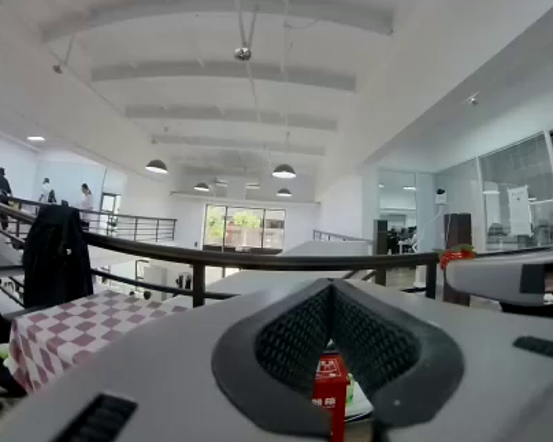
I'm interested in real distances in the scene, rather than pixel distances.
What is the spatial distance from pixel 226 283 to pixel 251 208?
4224mm

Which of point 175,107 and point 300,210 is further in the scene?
point 300,210

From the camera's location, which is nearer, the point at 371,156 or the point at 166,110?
the point at 371,156

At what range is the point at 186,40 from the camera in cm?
248.3

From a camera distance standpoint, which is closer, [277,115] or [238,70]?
[238,70]

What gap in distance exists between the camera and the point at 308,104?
3776mm

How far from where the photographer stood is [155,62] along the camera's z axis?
2.999 m

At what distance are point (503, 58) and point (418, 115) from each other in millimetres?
899

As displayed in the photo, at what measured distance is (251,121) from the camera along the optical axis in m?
4.430

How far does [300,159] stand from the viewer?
19.692 feet

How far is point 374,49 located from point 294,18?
124.7 centimetres

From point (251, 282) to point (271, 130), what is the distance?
3722 mm

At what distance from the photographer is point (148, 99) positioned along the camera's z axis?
4.067m

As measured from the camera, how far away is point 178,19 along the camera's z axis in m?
2.038

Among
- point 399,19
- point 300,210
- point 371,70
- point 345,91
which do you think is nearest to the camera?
point 399,19

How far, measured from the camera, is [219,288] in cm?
258.4

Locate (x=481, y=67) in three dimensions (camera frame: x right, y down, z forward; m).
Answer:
(1.195, -0.898, 0.623)

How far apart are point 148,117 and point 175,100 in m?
0.958

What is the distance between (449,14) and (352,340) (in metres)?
2.088

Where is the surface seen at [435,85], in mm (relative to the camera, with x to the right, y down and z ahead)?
(1219, -1050, 1073)

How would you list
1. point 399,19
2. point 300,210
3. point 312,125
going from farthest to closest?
point 300,210 > point 312,125 > point 399,19

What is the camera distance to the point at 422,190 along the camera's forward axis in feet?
11.164

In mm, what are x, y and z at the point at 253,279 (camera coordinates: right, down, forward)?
(-280, 708, 2563)
